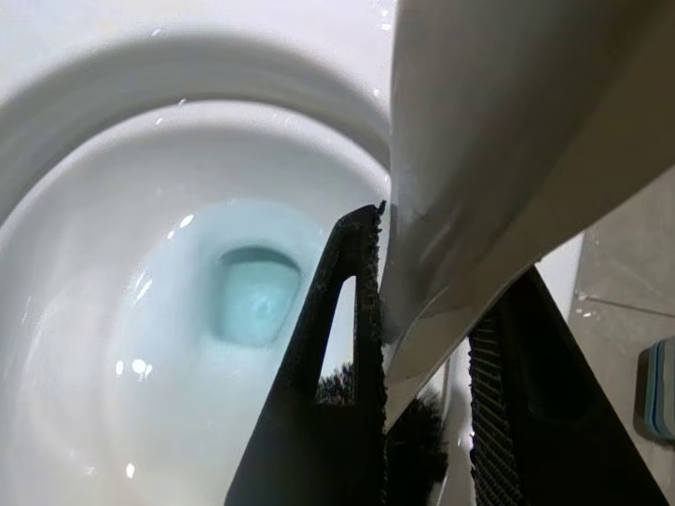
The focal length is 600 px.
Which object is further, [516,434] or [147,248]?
[147,248]

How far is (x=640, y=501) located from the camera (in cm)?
6.8

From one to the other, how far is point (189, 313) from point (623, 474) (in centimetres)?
41.5

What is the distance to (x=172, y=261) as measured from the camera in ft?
1.48

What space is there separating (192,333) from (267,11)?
0.24 metres

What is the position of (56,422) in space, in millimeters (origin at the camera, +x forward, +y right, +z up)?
(393, -181, -110)

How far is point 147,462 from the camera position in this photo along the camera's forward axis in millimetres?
410

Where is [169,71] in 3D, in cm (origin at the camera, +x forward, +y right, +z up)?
(35.6, -9.8, 10.6)

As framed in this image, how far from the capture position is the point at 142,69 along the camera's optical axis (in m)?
0.35

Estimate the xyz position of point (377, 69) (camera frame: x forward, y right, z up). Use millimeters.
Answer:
(321, 21, 98)

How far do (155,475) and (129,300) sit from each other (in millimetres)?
122

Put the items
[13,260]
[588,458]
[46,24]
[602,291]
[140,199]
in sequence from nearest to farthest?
[588,458]
[46,24]
[13,260]
[140,199]
[602,291]

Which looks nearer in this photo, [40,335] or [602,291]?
[40,335]

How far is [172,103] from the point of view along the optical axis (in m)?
0.38

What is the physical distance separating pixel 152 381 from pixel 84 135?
6.87 inches

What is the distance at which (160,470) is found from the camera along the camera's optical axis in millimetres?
410

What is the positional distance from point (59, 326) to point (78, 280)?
0.03 metres

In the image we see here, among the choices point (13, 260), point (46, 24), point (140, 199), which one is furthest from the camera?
point (140, 199)

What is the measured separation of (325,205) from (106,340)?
0.18 metres

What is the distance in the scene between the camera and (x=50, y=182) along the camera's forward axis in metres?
0.38

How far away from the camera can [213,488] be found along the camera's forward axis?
40.6 centimetres

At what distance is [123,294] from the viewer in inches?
16.88
